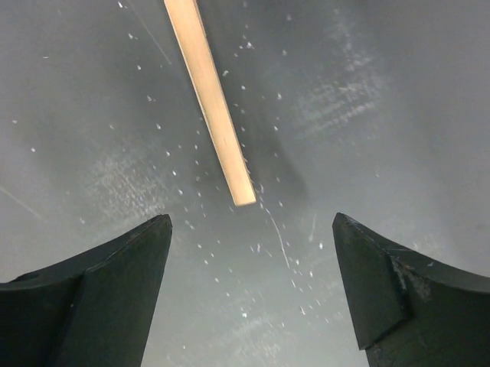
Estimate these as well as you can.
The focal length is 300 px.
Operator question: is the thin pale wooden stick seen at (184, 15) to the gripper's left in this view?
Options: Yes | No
Yes
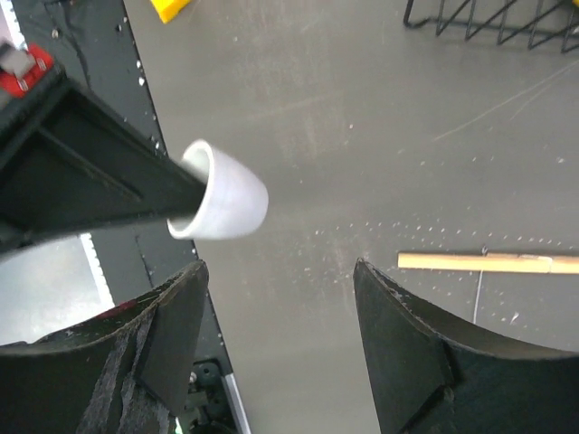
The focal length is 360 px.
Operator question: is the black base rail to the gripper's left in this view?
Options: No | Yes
No
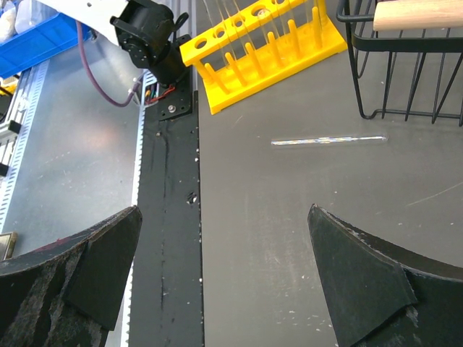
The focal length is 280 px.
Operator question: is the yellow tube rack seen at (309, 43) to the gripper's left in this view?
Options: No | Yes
No
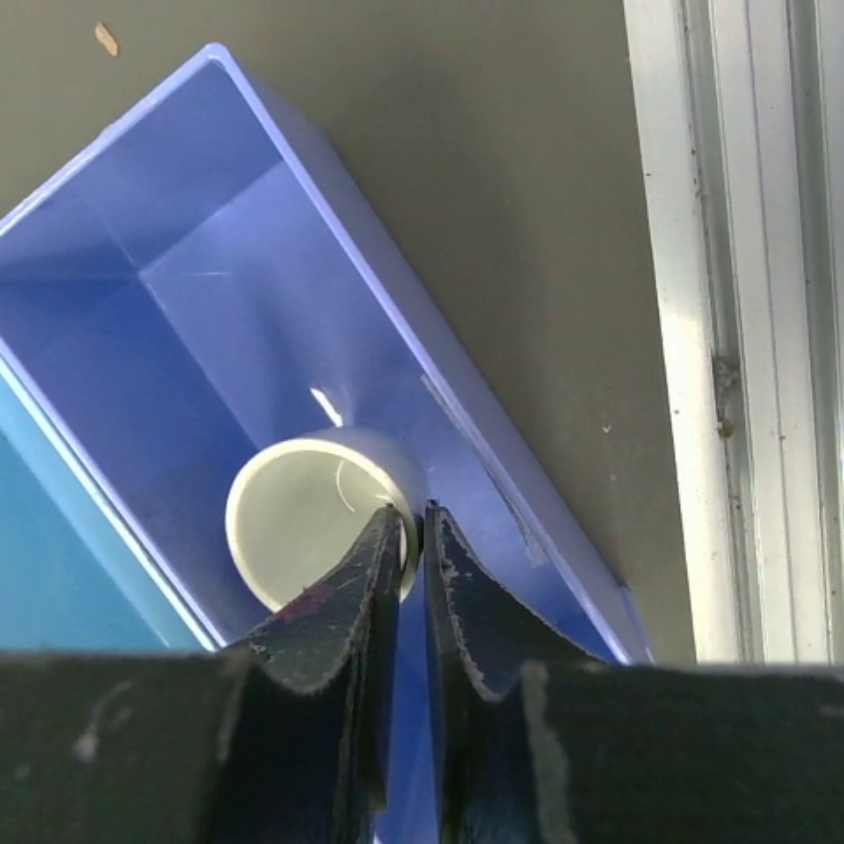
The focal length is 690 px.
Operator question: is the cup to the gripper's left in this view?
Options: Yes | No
Yes
